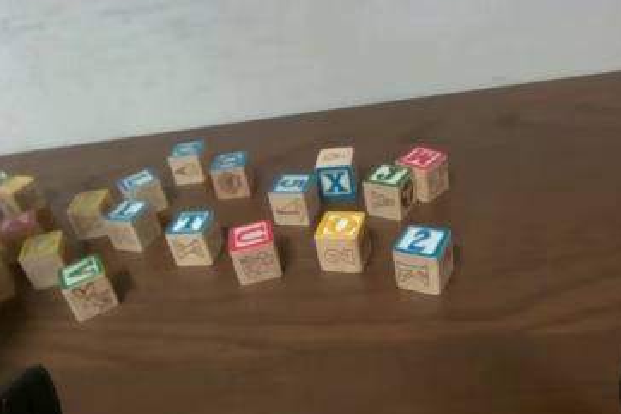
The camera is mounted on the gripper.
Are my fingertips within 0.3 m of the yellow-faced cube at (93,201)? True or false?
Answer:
false
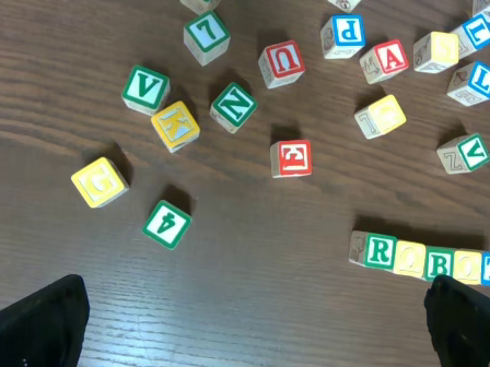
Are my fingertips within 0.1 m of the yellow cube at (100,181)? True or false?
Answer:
false
